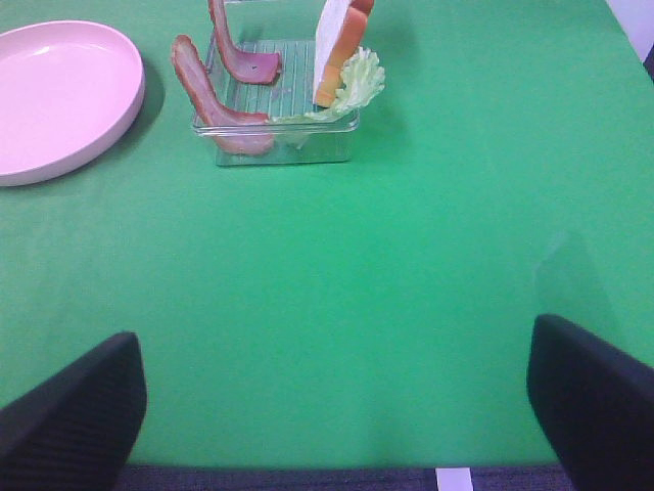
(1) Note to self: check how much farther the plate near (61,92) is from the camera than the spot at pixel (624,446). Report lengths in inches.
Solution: 15.6 in behind.
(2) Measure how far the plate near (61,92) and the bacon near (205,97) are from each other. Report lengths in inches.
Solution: approx 6.4 in
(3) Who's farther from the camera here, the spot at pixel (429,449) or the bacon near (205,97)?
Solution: The bacon near (205,97).
